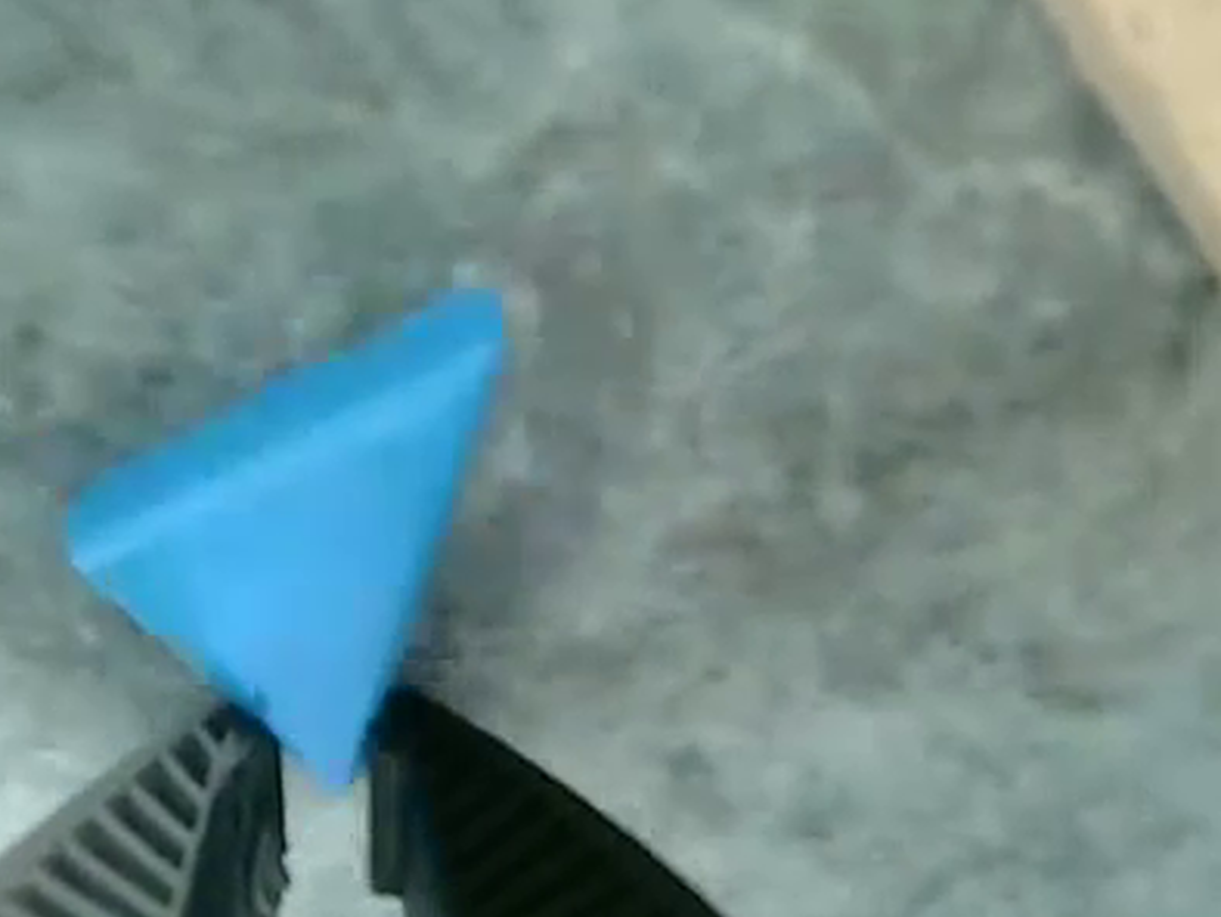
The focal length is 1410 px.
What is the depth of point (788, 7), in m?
0.095
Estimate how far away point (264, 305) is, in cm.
10.3
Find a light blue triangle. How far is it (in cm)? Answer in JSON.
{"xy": [295, 509], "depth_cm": 10.4}
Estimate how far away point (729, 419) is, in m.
0.115
